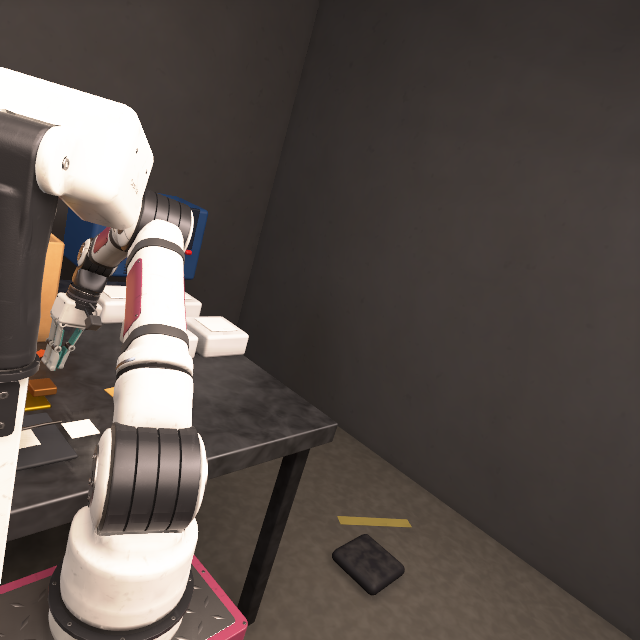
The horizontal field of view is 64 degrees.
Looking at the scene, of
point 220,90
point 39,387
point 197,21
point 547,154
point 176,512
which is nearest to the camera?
point 176,512

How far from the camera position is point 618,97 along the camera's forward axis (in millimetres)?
1987

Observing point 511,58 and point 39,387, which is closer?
point 39,387

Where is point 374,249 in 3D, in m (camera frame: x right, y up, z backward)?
(0.298, 0.385, -2.775)

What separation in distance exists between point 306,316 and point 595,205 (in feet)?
5.468

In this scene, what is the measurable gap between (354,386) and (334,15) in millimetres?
2136

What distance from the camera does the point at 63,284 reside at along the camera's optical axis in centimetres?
176.2

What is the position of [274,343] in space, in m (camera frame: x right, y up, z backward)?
(-0.297, -0.154, -3.321)

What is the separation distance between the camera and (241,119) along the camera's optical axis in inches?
115.98

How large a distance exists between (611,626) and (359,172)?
239.3 cm

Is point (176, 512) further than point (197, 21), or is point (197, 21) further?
point (197, 21)

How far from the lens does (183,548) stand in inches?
23.10

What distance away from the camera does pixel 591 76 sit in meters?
2.048

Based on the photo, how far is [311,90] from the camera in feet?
10.036

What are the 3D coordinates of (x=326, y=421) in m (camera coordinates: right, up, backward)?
(0.017, -0.272, -1.361)

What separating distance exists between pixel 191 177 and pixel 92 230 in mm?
1114

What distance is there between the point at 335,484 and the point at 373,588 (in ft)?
2.105

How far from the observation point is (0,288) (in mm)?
312

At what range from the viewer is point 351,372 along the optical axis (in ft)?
9.513

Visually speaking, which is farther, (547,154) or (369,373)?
(369,373)

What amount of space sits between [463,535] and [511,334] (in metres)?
0.942

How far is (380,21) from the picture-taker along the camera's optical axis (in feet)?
8.920

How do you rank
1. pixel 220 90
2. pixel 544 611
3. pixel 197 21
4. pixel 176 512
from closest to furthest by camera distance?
pixel 176 512
pixel 544 611
pixel 197 21
pixel 220 90
